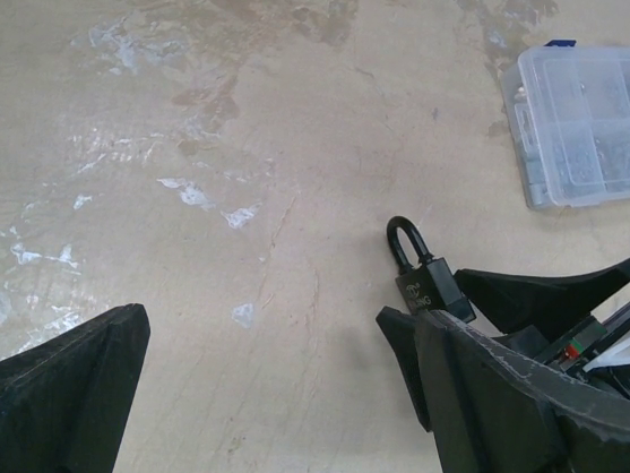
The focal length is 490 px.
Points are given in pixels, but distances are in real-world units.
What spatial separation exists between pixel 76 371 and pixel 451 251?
338mm

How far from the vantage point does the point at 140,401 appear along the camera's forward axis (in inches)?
12.26

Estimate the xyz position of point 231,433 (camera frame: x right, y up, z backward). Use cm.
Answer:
(-5.7, -13.3, -32.4)

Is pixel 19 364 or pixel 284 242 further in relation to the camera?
pixel 284 242

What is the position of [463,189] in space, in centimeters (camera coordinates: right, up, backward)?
(12.4, 3.9, -41.2)

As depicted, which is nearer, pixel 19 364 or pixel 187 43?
pixel 19 364

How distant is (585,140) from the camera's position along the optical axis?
1.331ft

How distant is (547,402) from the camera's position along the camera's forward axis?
78mm

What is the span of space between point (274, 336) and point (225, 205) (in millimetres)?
100

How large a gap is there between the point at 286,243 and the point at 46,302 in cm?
16.4

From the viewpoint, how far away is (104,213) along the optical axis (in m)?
0.325

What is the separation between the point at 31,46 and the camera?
1.085 feet

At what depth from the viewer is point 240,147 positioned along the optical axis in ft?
1.186

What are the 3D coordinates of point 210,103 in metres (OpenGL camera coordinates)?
(-0.078, 0.099, -0.361)

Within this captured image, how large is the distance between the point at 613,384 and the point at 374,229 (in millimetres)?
186

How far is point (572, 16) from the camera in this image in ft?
1.599

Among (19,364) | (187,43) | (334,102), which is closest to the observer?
(19,364)

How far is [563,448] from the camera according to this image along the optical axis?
0.222 feet

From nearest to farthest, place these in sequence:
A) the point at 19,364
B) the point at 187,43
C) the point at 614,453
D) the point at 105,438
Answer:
the point at 614,453 → the point at 19,364 → the point at 105,438 → the point at 187,43

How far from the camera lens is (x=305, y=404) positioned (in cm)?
34.1

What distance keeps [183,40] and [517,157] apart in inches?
11.71

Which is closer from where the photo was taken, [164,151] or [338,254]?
[164,151]

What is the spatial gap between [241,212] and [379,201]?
110 millimetres
